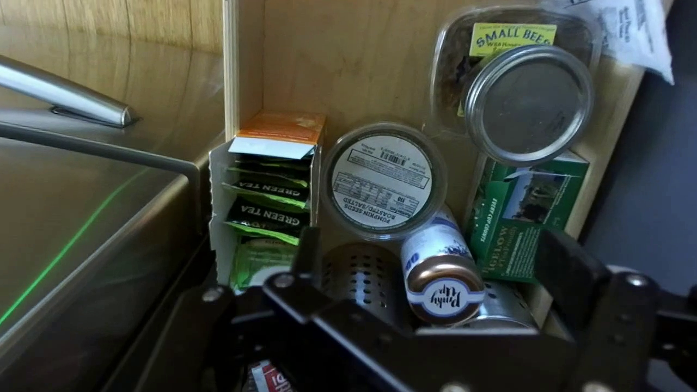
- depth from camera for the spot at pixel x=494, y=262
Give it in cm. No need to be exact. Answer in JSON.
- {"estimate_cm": 38}
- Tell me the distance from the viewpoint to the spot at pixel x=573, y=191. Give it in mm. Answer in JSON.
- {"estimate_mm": 355}
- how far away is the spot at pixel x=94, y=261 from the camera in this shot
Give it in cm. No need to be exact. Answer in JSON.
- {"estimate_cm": 23}
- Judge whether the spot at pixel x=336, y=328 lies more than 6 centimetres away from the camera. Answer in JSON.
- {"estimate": true}
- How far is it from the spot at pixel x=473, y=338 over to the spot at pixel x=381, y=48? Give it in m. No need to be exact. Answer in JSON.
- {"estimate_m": 0.34}
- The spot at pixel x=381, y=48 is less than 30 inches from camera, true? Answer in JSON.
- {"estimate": true}
